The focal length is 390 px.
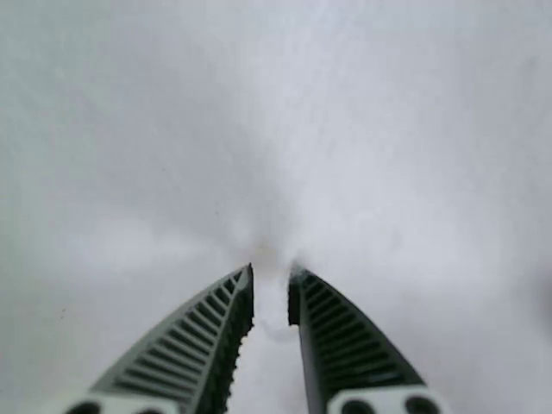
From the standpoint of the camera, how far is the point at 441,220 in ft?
0.437

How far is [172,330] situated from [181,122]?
0.209ft

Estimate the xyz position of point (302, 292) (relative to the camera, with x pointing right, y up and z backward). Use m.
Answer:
(0.008, -0.025, -0.117)

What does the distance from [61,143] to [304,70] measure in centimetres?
8.0

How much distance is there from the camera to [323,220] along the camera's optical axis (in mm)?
132

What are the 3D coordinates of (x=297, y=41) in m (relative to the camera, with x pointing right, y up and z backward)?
(0.007, 0.051, -0.120)

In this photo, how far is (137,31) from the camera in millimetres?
118

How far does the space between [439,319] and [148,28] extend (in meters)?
0.138

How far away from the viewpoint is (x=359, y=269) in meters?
0.137

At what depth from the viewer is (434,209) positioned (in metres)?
0.132

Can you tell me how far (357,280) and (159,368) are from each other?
75mm

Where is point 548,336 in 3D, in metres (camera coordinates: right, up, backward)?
(0.101, -0.047, -0.144)

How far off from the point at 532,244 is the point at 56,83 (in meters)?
0.166

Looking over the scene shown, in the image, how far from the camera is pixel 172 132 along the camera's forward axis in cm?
12.4

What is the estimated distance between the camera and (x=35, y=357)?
0.141 metres

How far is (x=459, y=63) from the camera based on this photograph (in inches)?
4.80

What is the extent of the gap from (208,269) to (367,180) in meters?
0.062

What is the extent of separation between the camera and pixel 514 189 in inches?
5.16
